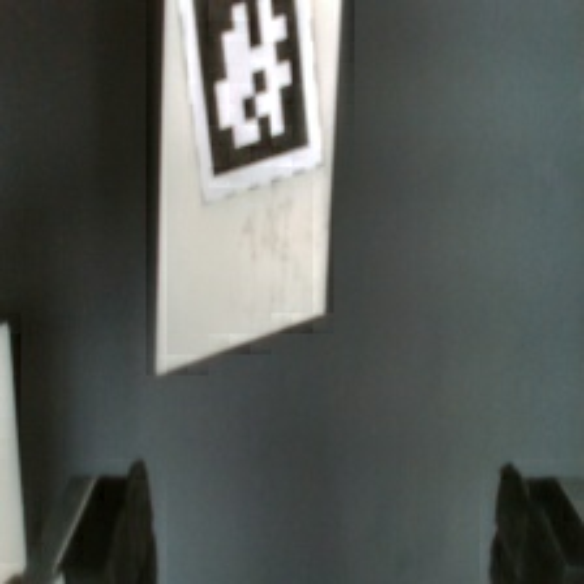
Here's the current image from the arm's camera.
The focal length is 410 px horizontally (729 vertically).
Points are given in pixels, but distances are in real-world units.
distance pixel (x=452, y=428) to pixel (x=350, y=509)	4 centimeters
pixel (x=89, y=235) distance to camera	11 centimeters
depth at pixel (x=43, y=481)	12 centimeters
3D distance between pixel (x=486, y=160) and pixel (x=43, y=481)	14 centimeters
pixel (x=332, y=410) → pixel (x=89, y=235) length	7 centimeters
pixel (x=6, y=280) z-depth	11 centimeters
